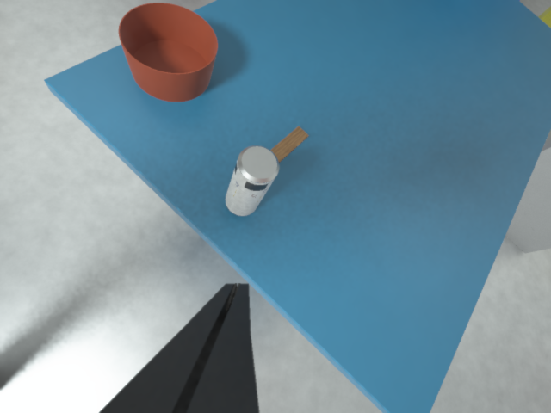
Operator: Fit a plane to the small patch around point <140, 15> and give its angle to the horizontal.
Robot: 85°
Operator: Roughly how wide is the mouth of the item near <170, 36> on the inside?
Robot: 15cm
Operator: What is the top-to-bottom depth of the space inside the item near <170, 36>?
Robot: 7cm
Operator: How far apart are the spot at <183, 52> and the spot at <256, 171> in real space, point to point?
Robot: 34cm
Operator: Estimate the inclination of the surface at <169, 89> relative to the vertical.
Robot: 6°
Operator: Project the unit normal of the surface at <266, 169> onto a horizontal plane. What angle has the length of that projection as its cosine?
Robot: 90°
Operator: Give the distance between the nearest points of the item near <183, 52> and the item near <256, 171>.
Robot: 17cm
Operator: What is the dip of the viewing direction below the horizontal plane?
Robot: 64°
